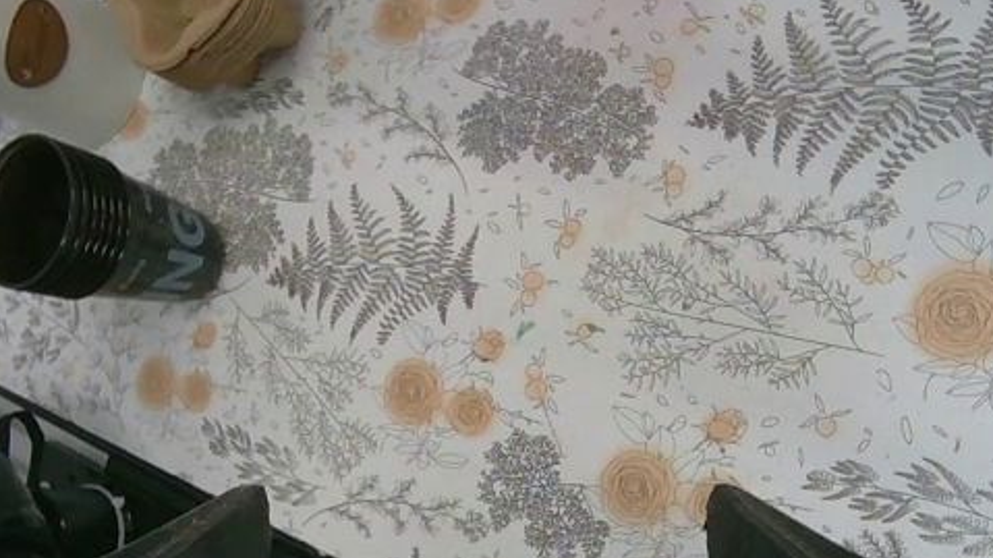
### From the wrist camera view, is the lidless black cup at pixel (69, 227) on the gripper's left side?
Yes

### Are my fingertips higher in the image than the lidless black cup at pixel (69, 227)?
No

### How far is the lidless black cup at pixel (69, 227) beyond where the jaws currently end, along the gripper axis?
10.8 in

